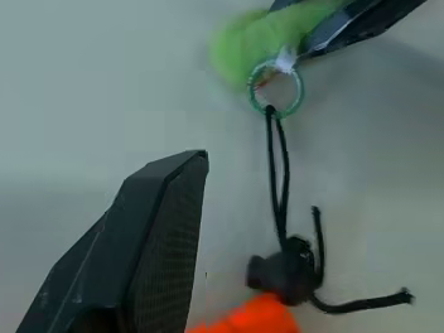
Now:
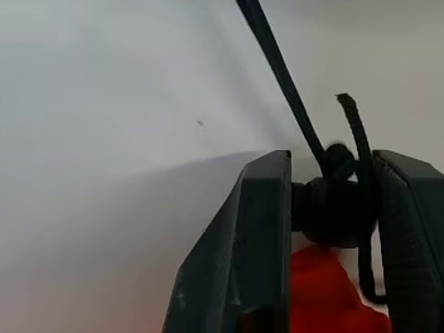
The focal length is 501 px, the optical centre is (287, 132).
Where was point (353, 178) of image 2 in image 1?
on the gripper
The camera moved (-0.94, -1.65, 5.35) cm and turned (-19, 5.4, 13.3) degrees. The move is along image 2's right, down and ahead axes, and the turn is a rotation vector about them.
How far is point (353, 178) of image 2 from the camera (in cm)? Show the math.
Match in image 1: it moves with the camera, so can't triangulate
Depth ≈ 10.2 cm
